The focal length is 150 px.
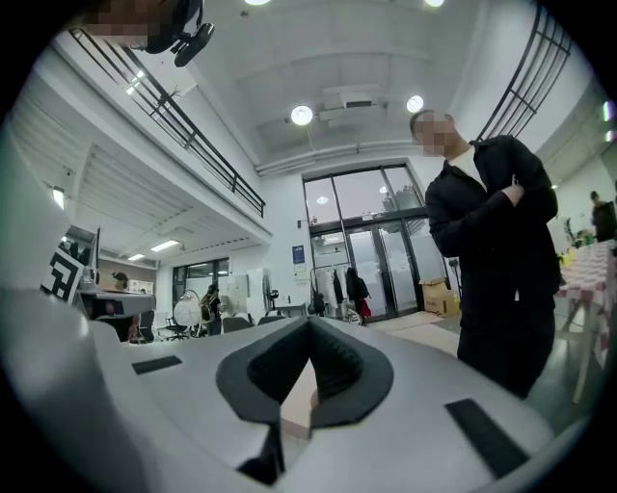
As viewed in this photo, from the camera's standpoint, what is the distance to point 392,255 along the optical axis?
3.425 metres

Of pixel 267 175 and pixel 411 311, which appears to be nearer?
pixel 411 311

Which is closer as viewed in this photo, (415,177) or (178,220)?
(178,220)

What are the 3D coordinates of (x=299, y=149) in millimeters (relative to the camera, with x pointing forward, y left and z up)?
(4334, 383, 3172)

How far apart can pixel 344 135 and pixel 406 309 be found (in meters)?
5.360

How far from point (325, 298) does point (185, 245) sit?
4242 millimetres

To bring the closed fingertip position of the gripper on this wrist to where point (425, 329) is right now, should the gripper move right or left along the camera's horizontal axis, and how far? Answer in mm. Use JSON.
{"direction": "right", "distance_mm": 2004}

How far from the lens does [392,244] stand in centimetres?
350.2

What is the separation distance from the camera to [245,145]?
3340 mm

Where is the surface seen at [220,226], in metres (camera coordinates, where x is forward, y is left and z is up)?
(2.973, 2.044, 0.413)

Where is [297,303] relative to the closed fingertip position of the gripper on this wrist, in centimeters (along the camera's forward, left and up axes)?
(309.3, 30.2, -129.8)

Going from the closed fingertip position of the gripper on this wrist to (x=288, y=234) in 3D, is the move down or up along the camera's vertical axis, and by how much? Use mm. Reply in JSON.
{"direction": "up", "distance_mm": 330}

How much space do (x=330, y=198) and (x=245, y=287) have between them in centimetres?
329.3

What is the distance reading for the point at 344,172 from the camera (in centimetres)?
433.2

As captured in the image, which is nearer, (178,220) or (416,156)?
(178,220)

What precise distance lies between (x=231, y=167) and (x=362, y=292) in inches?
149.95

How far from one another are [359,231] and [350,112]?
3.222 meters

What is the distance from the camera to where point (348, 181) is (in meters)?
4.234

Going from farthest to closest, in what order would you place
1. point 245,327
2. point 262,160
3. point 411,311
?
point 262,160 → point 411,311 → point 245,327

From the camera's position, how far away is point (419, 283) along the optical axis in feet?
9.632

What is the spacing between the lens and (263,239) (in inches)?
135.25

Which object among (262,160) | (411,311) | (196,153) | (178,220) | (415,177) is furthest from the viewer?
(262,160)

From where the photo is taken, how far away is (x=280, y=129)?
3.691m

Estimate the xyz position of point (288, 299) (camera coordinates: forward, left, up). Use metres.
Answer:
(3.281, 0.519, -1.292)

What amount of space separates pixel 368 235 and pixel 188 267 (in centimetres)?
621.9

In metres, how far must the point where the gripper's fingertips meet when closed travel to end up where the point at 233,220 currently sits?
2.711

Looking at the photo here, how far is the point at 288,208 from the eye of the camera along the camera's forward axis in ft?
13.127
